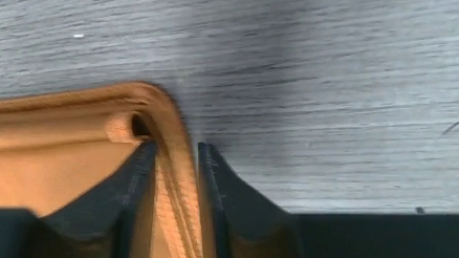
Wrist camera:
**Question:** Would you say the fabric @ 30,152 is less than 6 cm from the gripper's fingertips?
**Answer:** No.

